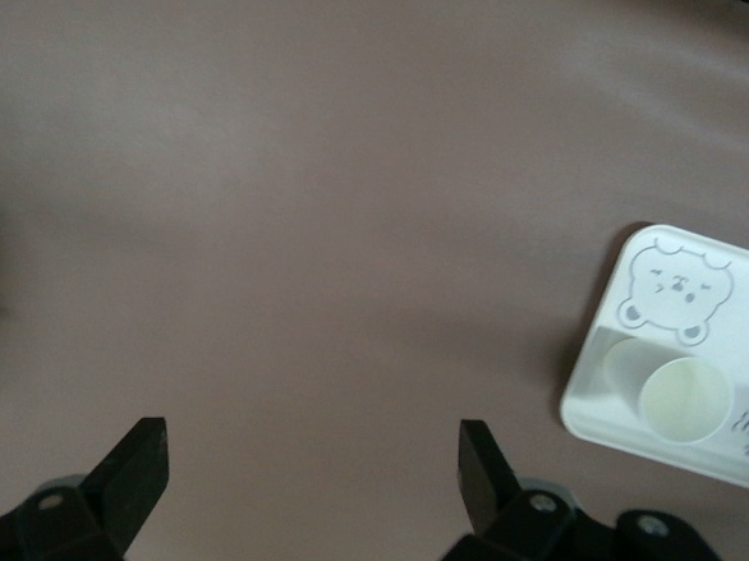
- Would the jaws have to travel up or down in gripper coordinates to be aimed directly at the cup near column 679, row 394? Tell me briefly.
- Move the gripper down.
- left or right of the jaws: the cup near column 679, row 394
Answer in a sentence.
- The cup near column 679, row 394 lies to the gripper's right.
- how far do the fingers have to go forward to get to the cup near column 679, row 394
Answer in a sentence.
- For the fingertips to be even with the cup near column 679, row 394, the arm must advance 24.9 centimeters.
